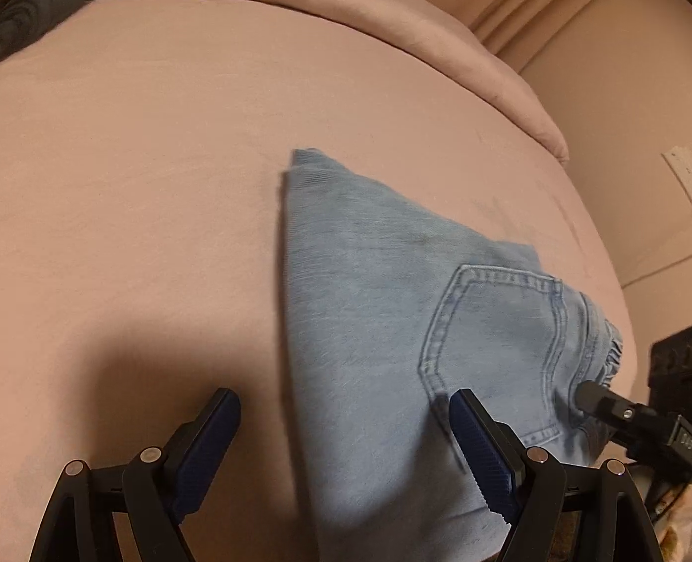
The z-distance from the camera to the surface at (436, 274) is one hundred forty-one millimetres.
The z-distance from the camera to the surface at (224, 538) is seventy-seven millimetres.
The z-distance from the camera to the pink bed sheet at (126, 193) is one hundred twenty millimetres.
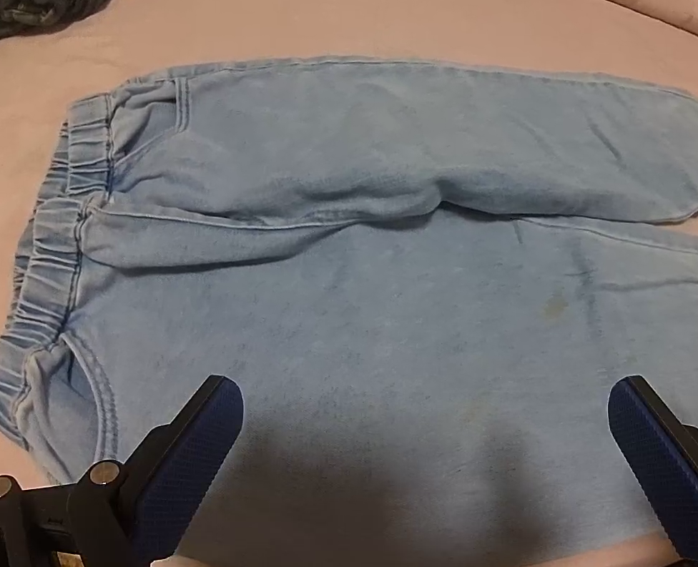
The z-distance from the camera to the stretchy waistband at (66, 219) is one hundred eighty-eight millimetres.
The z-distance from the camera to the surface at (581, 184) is two hundred thirty-three millimetres.
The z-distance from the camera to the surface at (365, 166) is two hundred thirty-one millimetres.
